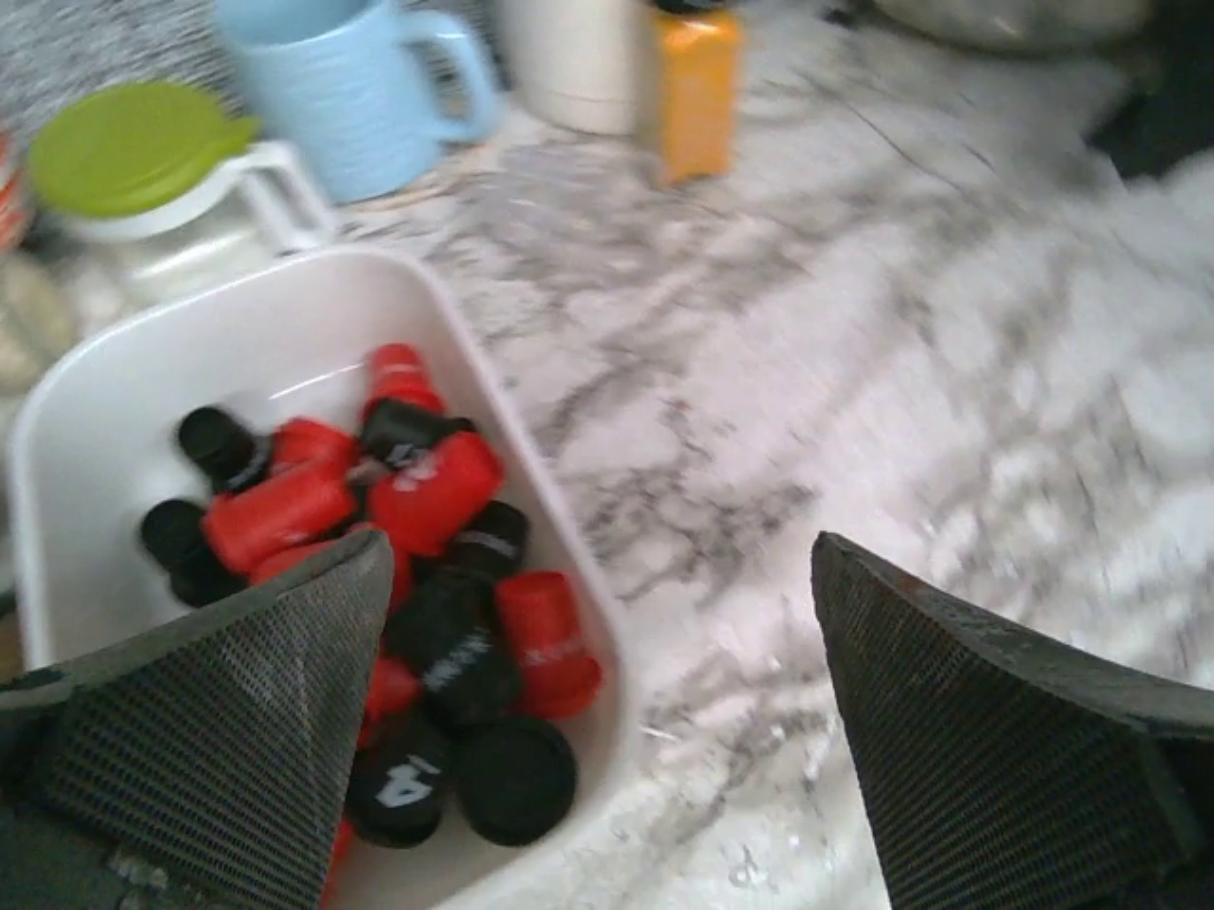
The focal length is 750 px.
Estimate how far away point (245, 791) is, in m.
0.09
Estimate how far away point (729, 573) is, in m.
0.29
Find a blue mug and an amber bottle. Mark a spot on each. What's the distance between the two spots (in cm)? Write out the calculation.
Blue mug: pixel (351, 86), depth ≈ 34.7 cm
Amber bottle: pixel (700, 86), depth ≈ 35.2 cm
Difference across the image ≈ 16.5 cm
Depth difference = 35.2 − 34.7 = 0.5 cm
Straight-line distance = √(difference across the image² + depth difference²) = √(16.5² + 0.5²) = 16.5 cm
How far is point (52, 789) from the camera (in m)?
0.06
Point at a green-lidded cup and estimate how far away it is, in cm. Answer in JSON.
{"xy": [133, 154], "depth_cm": 31.2}
